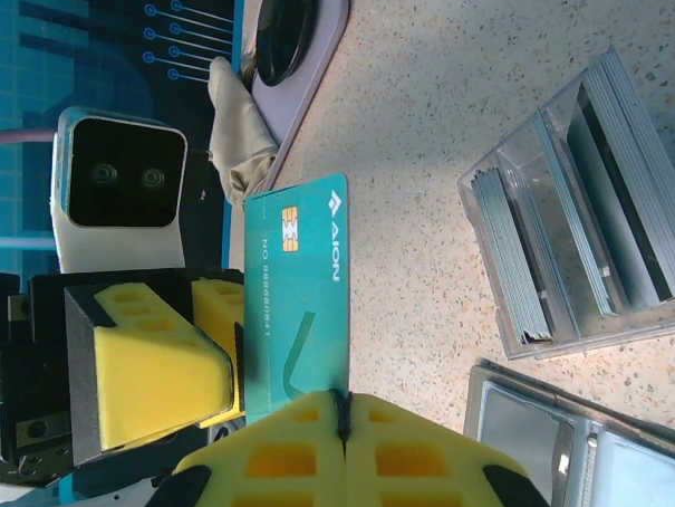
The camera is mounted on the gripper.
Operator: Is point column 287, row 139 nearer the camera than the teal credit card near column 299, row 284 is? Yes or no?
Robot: no
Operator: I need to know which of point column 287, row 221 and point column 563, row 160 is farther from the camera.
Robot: point column 563, row 160
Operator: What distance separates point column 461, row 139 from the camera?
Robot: 307 millimeters
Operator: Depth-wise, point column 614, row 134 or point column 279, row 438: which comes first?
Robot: point column 279, row 438
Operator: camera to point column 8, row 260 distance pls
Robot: 640 millimeters
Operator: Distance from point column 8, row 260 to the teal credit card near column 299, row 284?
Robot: 714 millimeters
